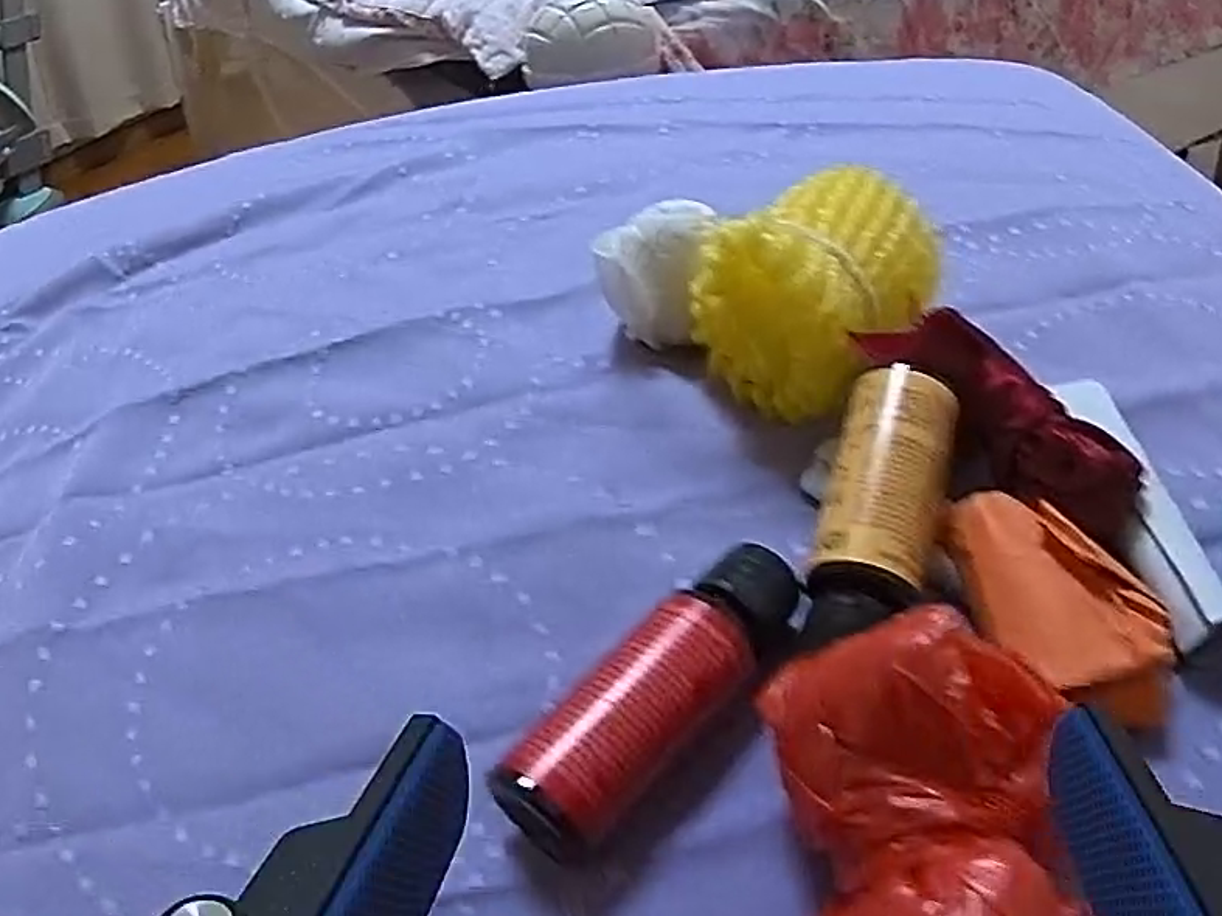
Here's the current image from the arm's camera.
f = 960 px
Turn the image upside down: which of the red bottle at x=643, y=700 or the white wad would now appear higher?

the red bottle

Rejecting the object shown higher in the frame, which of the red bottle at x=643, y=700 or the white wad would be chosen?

the red bottle

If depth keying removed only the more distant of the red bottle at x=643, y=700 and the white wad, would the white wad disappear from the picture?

yes

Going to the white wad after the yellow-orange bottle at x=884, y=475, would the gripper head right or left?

left

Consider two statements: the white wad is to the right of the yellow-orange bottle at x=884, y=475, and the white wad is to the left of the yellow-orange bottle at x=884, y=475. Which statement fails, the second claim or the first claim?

the first claim

